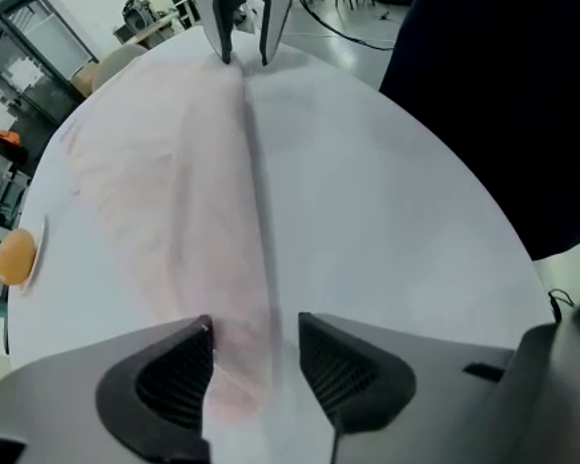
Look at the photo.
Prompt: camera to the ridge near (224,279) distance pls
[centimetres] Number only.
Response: 12.7

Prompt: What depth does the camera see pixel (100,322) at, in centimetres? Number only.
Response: 12.6

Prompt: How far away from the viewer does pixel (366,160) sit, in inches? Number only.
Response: 5.9

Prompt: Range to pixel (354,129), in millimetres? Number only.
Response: 161

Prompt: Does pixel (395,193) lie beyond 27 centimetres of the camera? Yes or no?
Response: No

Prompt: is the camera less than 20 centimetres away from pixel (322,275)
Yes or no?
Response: Yes

